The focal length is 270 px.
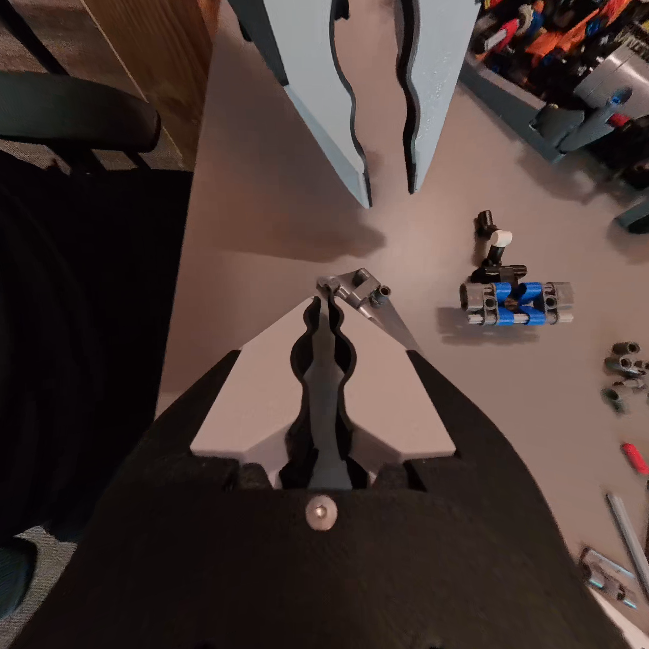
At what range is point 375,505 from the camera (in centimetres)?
5.0

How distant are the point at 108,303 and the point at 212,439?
0.25m

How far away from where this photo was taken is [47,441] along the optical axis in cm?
20.1

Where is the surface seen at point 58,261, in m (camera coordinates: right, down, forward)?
(-0.213, -0.050, 0.218)

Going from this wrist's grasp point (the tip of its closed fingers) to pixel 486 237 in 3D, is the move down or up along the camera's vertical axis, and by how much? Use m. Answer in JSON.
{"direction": "up", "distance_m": 0.040}

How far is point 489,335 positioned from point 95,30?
1903 millimetres

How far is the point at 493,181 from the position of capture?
0.18m

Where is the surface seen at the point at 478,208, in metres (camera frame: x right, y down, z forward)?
(0.100, -0.076, 0.178)

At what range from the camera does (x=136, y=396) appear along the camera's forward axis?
262mm

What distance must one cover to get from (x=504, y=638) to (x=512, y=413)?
0.474 ft

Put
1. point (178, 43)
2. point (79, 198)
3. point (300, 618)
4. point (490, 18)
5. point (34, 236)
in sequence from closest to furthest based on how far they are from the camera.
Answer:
point (300, 618)
point (490, 18)
point (34, 236)
point (79, 198)
point (178, 43)

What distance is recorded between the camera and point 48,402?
0.20 metres

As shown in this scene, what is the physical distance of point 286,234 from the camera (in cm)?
17.5

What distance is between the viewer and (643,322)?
164mm

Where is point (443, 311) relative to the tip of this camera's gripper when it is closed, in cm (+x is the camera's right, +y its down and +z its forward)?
(7.2, 0.7, 1.4)

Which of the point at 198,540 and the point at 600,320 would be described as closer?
the point at 198,540

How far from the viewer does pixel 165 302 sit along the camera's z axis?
0.935ft

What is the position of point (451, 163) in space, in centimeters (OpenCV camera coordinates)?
(8.6, -10.9, 18.4)

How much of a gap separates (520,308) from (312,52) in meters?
0.15

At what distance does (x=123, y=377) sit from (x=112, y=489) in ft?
0.78

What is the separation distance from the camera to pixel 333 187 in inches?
7.11

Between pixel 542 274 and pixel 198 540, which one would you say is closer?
pixel 198 540

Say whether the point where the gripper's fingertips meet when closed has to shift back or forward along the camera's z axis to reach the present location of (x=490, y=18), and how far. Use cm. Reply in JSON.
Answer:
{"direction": "forward", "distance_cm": 2.6}

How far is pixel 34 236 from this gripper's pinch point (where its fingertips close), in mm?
238

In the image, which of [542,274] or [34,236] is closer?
[542,274]

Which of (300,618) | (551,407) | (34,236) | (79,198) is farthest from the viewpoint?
(79,198)

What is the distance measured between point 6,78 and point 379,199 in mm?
551
